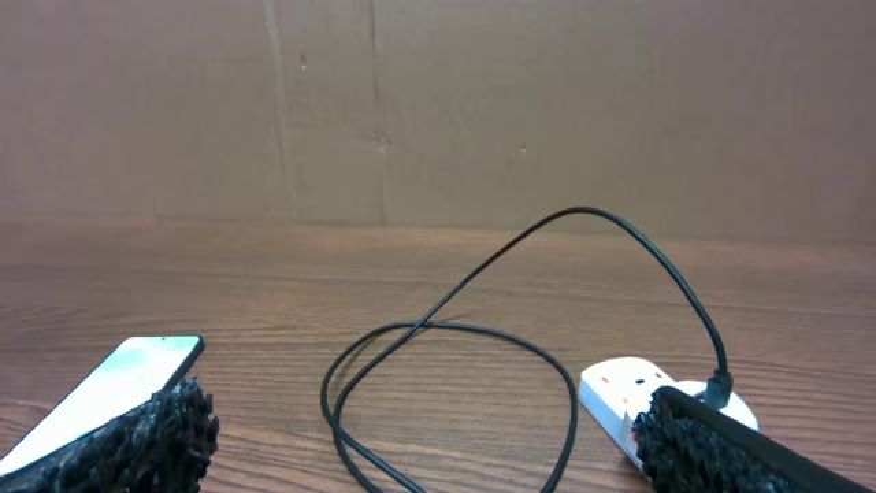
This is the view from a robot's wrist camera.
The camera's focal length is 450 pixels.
fingertips—the phone distance?

About 37.3 cm.

